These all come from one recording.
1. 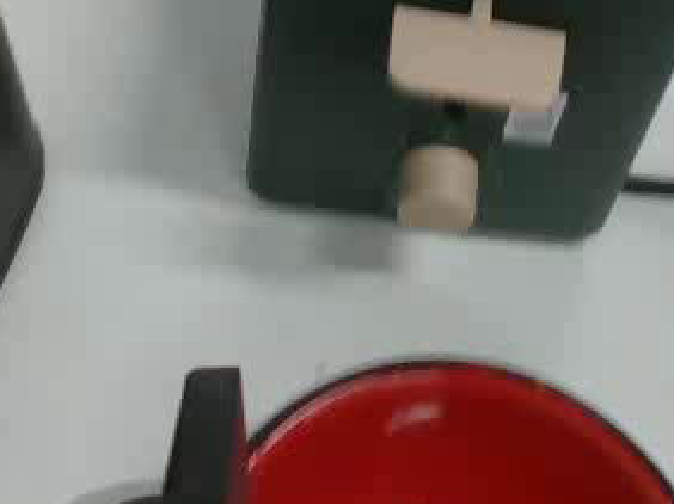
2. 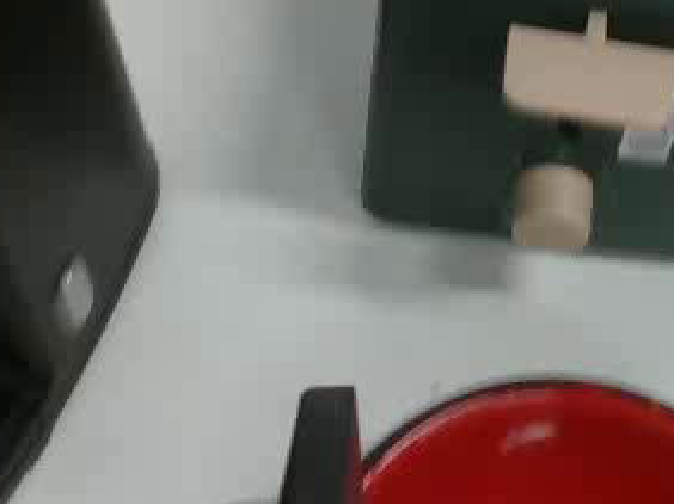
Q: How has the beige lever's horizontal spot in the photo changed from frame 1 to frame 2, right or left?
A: right
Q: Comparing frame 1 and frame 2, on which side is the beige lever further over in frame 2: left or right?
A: right
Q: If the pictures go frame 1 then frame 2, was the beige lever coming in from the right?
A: no
